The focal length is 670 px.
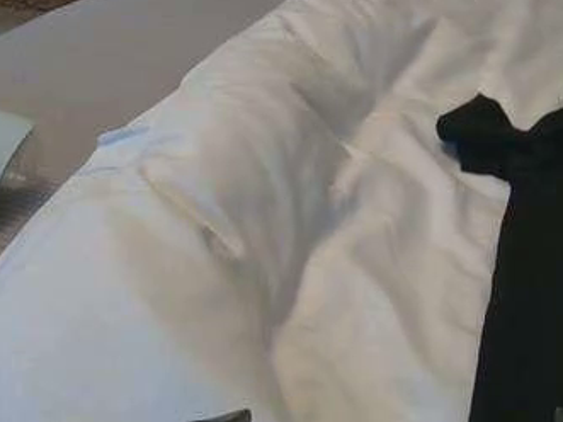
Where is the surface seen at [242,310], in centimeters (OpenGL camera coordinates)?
(-1.7, -4.6, -31.4)

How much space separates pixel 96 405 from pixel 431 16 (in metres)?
0.727

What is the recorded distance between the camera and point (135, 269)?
1.007ft

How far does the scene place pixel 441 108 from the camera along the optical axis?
25.65 inches

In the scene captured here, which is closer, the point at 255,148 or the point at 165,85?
the point at 255,148

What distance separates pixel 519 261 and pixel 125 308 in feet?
0.807

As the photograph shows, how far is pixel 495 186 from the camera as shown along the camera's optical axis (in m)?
0.511

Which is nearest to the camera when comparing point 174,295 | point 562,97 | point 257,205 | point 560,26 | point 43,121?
point 174,295

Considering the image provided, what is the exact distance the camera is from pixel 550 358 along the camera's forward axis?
337mm

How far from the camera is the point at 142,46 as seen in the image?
1142 millimetres

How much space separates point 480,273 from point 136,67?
30.40 inches

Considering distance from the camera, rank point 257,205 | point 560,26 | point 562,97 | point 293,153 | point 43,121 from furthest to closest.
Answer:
point 560,26 → point 43,121 → point 562,97 → point 293,153 → point 257,205

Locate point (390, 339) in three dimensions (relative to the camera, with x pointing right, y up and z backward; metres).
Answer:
(0.058, -0.068, -0.350)

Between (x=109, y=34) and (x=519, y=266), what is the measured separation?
0.925 m

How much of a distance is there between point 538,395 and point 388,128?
31.1cm

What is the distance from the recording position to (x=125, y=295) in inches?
11.61

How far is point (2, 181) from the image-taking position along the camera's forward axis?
0.694 metres

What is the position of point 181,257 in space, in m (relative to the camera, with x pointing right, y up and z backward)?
(-0.046, -0.022, -0.320)

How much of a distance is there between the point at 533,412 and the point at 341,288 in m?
0.125

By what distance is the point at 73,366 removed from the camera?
0.266 meters

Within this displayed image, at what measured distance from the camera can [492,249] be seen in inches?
17.16

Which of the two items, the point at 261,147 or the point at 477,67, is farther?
the point at 477,67

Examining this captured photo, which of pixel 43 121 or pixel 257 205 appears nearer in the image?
pixel 257 205
